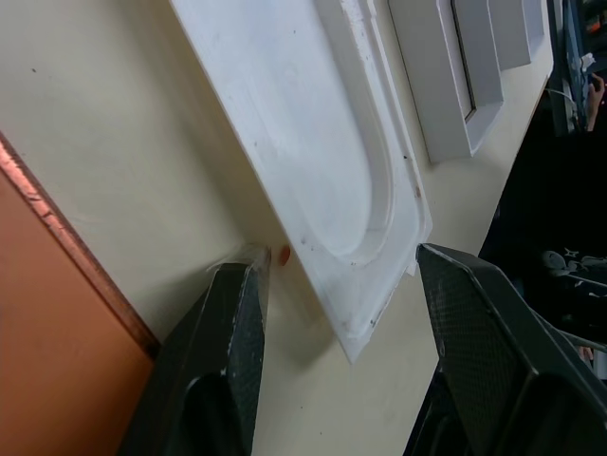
I'd like the distance from the camera to the spot at pixel (x=31, y=127).
A. 0.066 meters
B. 0.107 meters
Answer: A
What is the true 3D distance from the spot at pixel (x=117, y=347) to the spot at pixel (x=31, y=127)?
A. 0.043 meters
B. 0.009 meters
C. 0.020 meters
D. 0.093 meters
Answer: A
Next: the spot at pixel (x=396, y=142) or the spot at pixel (x=207, y=270), which is closer to the camera?
A. the spot at pixel (x=396, y=142)
B. the spot at pixel (x=207, y=270)
Answer: B
